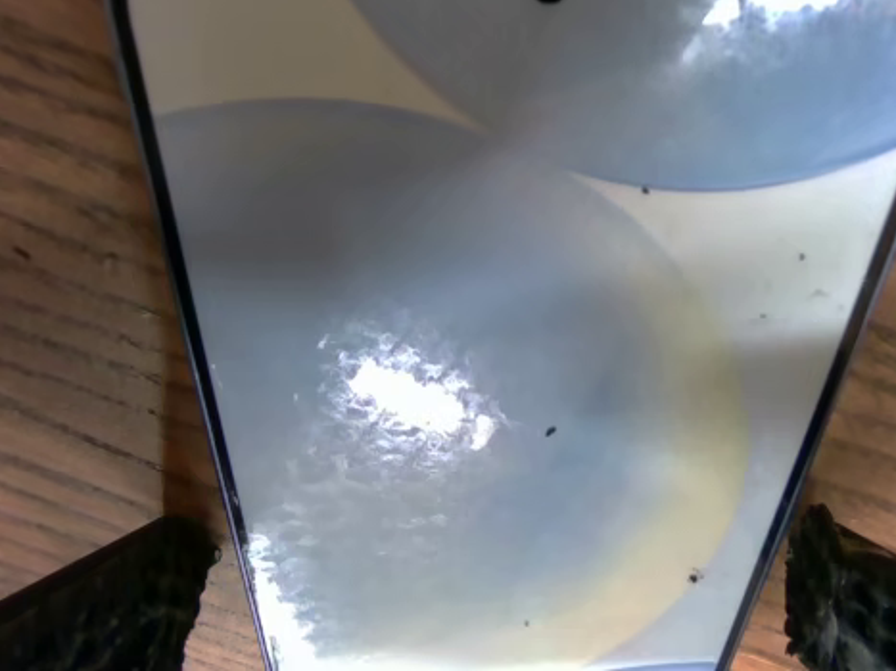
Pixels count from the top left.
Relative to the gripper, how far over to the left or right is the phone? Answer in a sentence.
Laterally, the phone lies away from the gripper tips by 0.5 cm to the right.

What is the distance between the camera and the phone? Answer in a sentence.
The camera sees the phone at a depth of 7.3 cm.

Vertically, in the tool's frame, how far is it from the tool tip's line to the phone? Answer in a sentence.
From the hand camera's perspective, the phone is offset from the gripper centerline by 5.4 cm up.

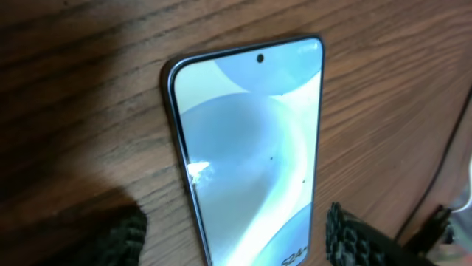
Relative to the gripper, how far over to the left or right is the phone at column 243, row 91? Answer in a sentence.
Laterally, the phone lies away from the gripper tips by 0.4 cm to the right.

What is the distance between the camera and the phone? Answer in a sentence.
The camera sees the phone at a depth of 9.6 cm.

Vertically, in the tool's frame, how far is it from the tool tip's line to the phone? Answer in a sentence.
From the hand camera's perspective, the phone is offset from the gripper centerline by 4.5 cm up.

